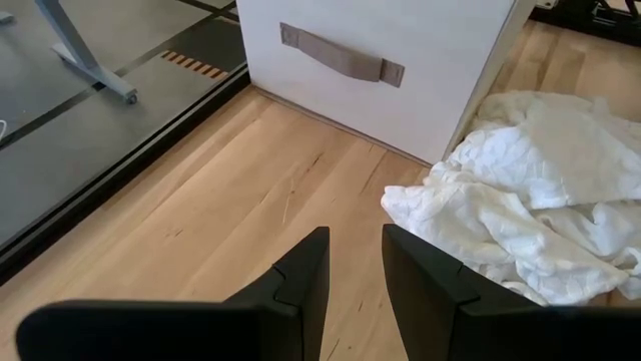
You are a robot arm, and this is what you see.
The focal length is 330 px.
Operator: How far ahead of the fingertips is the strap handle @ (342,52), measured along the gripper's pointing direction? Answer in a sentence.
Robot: Along the tool axis, the strap handle @ (342,52) sits beyond the tool tip by 25.2 centimetres.
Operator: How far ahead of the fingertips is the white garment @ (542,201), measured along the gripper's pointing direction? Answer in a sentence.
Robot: Along the tool axis, the white garment @ (542,201) sits beyond the tool tip by 15.1 centimetres.
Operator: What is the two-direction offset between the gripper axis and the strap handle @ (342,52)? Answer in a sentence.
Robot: The in-plane displacement from the gripper axis to the strap handle @ (342,52) amounts to 0.8 centimetres right and 6.8 centimetres up.
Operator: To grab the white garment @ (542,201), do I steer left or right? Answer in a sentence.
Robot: To center on the white garment @ (542,201), the arm must translate right.
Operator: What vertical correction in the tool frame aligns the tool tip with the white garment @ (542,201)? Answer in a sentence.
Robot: The gripper's vertical error to the white garment @ (542,201), expressed in its own frame, is 4.9 centimetres down.
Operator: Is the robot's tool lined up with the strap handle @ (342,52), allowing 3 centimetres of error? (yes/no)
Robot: no
